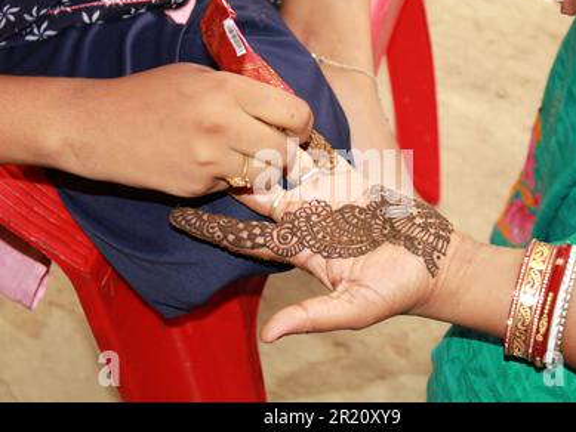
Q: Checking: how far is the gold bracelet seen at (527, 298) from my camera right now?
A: Around 780 mm.
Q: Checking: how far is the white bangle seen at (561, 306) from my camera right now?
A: Around 768 mm.
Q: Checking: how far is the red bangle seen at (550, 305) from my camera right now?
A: Around 770 mm.
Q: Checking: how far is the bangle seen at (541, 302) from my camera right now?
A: Around 774 mm.
